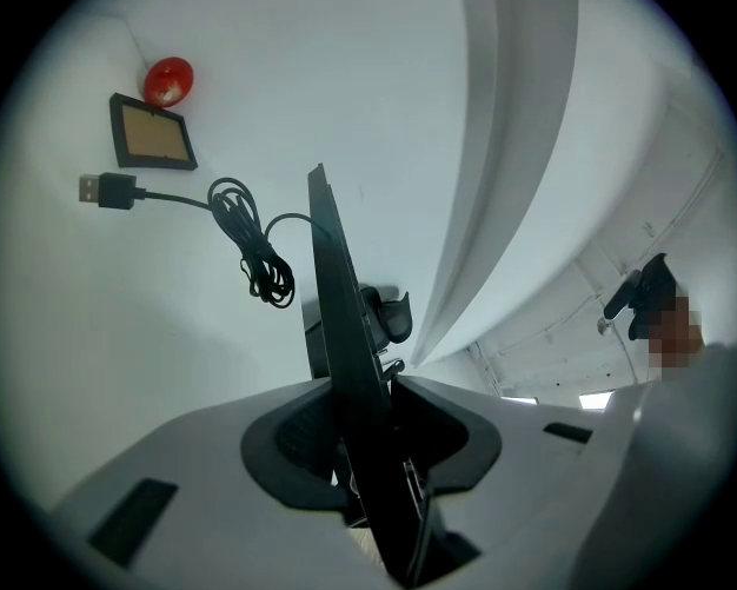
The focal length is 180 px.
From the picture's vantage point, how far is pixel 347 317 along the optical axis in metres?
0.105

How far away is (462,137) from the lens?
297 millimetres

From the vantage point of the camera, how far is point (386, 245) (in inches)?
21.25

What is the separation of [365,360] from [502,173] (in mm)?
611

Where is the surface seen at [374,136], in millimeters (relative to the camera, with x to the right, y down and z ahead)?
(12, -322, 287)

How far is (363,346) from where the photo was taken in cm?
10.0

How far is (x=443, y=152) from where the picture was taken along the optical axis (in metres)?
0.329

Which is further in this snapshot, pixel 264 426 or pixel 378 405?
pixel 378 405

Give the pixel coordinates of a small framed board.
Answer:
(153, 132)

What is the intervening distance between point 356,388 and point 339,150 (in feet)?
1.336

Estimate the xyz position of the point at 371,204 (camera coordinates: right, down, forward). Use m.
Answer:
(0.007, -0.231, 0.421)

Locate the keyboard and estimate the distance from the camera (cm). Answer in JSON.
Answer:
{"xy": [339, 309], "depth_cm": 10.8}

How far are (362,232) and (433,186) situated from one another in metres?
0.231

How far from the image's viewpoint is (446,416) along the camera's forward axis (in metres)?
0.061

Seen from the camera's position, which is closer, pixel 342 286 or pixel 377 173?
pixel 342 286

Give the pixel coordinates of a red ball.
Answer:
(170,80)

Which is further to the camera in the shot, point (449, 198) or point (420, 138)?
point (449, 198)

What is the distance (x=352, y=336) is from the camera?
0.335 ft

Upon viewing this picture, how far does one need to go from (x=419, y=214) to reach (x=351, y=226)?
0.199 m

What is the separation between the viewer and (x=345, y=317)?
0.347ft
